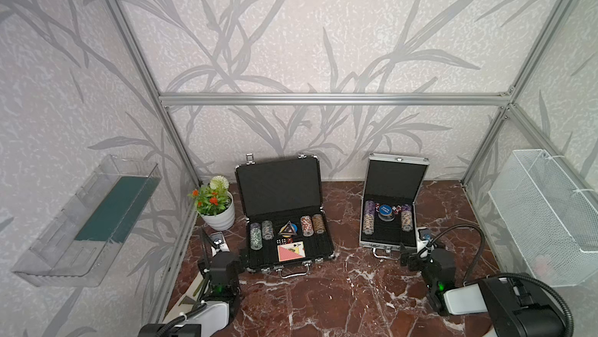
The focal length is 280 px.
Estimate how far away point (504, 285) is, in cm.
54.4
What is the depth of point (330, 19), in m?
0.803
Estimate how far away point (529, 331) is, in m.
0.455
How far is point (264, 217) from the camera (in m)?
1.052
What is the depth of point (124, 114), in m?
0.824
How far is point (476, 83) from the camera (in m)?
0.944
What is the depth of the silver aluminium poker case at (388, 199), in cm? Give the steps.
Real size: about 21.1 cm
Edges: (362, 195), (415, 203)
Apparent size = sqrt((415 - 362)^2 + (203 - 195)^2) = 54 px
Depth = focal length * real size / apparent size = 280 * 21.1 / 54 = 109.4 cm
